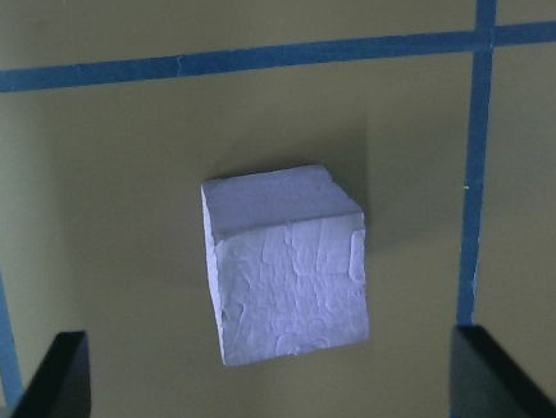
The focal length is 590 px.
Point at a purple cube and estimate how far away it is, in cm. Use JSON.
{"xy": [288, 263], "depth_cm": 23.1}
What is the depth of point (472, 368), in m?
0.132
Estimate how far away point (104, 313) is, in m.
0.295
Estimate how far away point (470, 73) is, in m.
0.279
